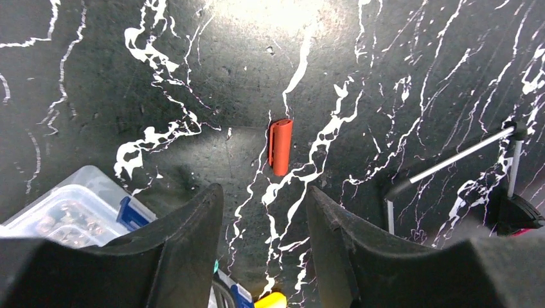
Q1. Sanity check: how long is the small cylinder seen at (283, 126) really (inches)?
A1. around 1.6 inches

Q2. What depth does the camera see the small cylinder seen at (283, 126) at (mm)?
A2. 187 millimeters or so.

